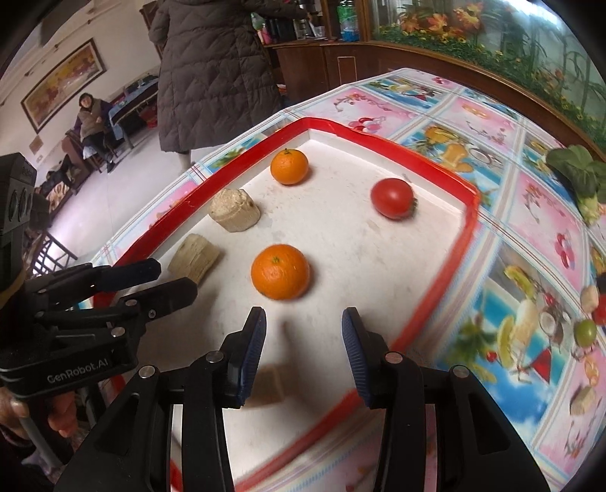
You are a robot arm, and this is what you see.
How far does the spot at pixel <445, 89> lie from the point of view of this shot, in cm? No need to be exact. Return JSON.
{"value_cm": 30}
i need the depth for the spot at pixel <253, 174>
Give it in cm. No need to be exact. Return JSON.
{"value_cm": 23}
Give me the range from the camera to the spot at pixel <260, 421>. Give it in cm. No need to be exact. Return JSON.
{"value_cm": 11}
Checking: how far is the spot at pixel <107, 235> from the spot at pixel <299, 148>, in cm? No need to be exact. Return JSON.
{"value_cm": 209}
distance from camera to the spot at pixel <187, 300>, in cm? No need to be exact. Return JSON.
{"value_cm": 13}
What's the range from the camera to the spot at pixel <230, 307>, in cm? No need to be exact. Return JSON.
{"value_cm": 16}
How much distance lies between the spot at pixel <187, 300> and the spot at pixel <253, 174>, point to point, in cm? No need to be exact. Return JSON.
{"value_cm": 15}
